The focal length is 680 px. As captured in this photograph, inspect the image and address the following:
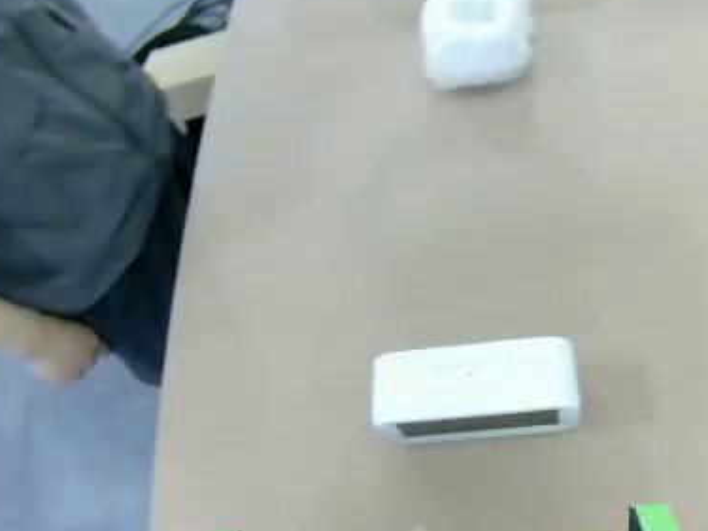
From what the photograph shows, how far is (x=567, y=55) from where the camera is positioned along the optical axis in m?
0.604

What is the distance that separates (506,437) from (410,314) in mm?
124

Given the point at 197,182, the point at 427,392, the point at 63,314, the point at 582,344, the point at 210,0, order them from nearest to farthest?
the point at 427,392
the point at 582,344
the point at 197,182
the point at 63,314
the point at 210,0

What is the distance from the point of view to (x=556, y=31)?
2.033ft

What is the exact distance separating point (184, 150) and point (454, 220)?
18.41 inches

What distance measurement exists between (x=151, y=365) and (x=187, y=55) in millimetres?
1127

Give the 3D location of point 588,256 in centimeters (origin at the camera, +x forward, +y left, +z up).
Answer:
(51.5, -18.2, 1.0)

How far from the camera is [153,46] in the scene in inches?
82.26

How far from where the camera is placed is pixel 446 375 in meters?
0.432

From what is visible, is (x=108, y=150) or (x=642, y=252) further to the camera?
(x=108, y=150)

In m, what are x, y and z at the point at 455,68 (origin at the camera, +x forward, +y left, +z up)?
(0.583, -0.086, 0.174)

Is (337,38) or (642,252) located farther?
(337,38)

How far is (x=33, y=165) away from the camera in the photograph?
64.5 cm

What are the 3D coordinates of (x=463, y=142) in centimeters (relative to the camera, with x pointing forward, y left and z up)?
(59.3, -9.4, 10.9)

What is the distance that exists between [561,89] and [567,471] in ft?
1.108

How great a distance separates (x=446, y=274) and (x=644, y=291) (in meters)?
0.157

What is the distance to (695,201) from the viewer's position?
508 mm

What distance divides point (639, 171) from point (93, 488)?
5.058 feet

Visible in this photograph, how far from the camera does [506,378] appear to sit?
1.375 ft

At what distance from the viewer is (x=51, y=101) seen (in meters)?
0.655

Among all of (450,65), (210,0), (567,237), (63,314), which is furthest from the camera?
(210,0)

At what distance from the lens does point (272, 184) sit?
0.633 m
